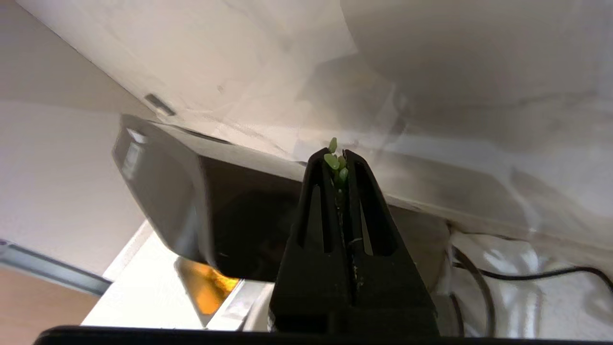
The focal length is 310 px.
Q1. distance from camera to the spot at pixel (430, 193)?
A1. It's 38.4 centimeters away.

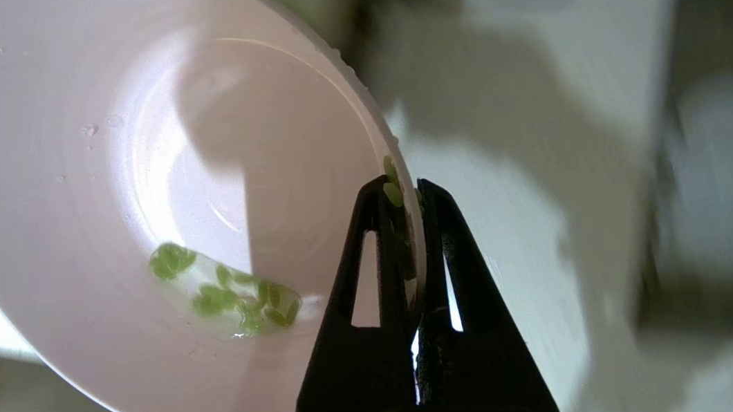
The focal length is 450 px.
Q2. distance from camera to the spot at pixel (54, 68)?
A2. It's 14.7 centimeters away.

